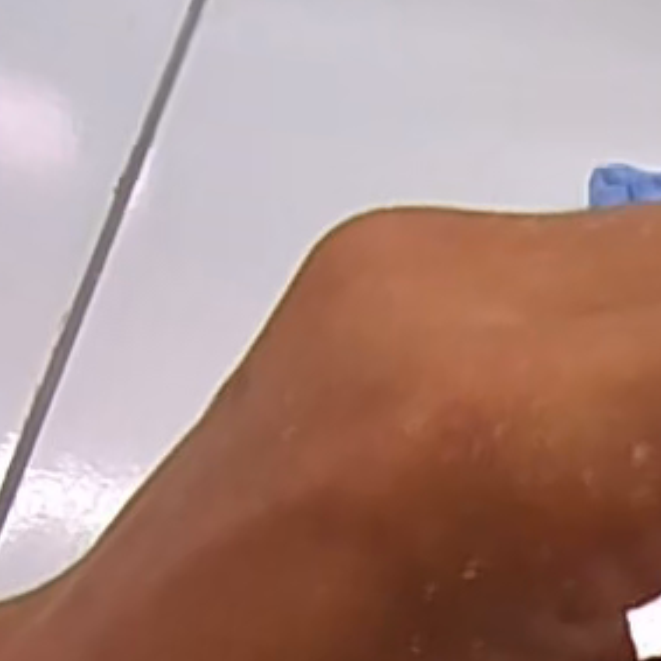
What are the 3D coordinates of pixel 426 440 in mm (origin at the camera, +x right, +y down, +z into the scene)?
(8, 10, 116)

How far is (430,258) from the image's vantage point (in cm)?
13.7

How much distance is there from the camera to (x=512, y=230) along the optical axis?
140mm

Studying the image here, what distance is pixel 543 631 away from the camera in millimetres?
124

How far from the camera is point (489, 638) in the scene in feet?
0.402

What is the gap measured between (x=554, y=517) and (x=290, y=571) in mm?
28

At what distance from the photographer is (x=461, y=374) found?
11.8cm

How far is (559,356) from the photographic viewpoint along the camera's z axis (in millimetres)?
117

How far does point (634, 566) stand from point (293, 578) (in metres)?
0.032

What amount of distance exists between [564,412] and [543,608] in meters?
0.020

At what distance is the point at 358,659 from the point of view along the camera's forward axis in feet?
0.408

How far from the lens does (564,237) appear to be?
0.455ft

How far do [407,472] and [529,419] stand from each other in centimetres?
1.2

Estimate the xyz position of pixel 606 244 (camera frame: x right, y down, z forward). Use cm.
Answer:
(2.8, -0.9, 13.8)

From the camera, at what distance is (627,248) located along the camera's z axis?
0.452 feet

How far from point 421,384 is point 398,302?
1.6 cm

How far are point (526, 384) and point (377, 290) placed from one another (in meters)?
0.024

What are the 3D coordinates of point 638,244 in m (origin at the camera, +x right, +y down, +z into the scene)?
(0.031, -0.009, 0.138)
